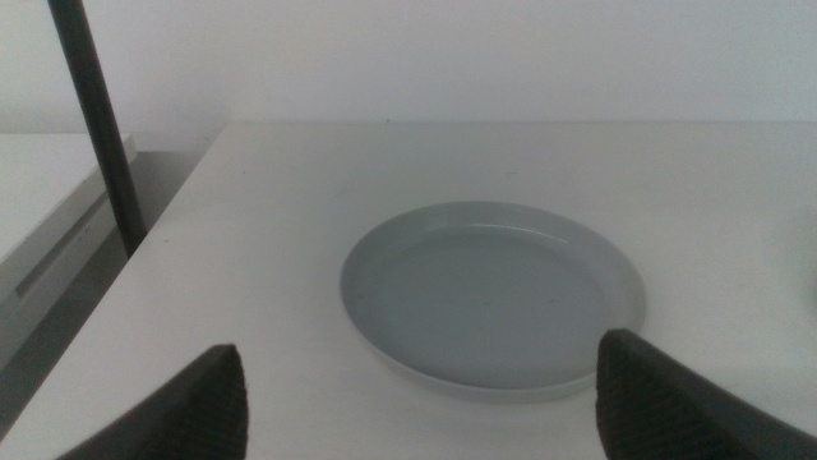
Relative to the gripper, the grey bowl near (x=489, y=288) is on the right.
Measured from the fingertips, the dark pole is 37.4 cm away.
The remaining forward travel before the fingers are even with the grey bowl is 24.7 cm.
